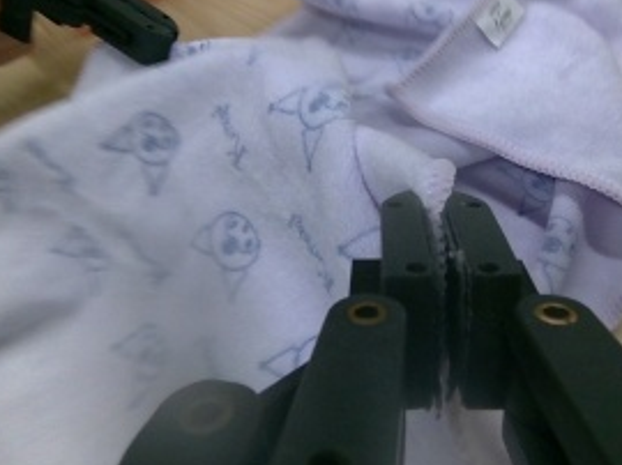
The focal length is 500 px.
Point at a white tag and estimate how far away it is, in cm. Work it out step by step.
Pixel: (498, 17)
Endpoints: (485, 5), (513, 29)
Span in pixels = sqrt((513 - 485)**2 + (29 - 5)**2) = 37 px
Physical span ~ 1.7 cm
Distance from the camera = focal length * physical span / span in pixels = 500 * 1.7 / 37 = 23.0 cm
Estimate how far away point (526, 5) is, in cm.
23.8
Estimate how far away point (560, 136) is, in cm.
19.2
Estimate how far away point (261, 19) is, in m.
0.33
